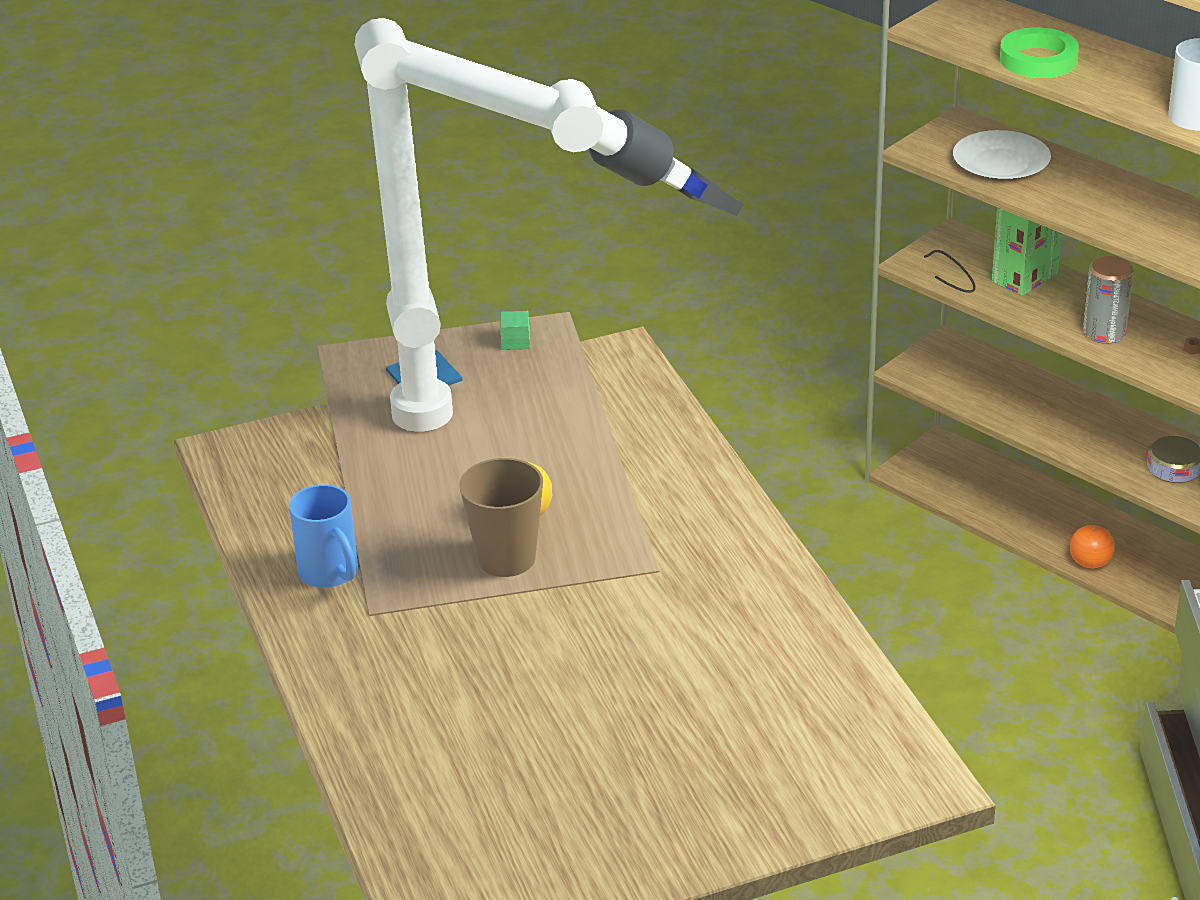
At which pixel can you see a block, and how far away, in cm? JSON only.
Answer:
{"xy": [515, 330], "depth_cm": 302.5}

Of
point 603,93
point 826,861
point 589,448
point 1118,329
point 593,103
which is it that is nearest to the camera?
point 826,861

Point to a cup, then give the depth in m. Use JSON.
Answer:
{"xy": [503, 513], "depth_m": 2.625}

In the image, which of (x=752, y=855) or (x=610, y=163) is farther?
(x=610, y=163)

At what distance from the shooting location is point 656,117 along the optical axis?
17.590ft

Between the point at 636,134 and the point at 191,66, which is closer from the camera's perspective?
the point at 636,134

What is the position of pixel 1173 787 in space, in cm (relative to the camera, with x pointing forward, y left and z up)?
(352.7, -80.7, -47.5)

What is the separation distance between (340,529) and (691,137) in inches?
109.25

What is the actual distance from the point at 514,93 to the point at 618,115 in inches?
5.02

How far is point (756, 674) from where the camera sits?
2556mm

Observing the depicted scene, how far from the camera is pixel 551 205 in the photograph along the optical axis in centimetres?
508.1

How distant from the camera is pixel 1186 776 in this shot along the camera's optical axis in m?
3.68

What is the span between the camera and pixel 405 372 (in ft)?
9.45

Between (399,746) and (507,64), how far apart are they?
10.823 ft

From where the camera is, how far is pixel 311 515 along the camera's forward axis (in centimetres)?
270.6

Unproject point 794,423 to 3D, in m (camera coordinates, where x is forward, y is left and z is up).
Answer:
(4.449, -0.345, 0.047)

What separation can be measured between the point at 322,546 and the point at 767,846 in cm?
60.5

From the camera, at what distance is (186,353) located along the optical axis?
469.1 cm

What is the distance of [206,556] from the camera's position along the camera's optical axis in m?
4.20
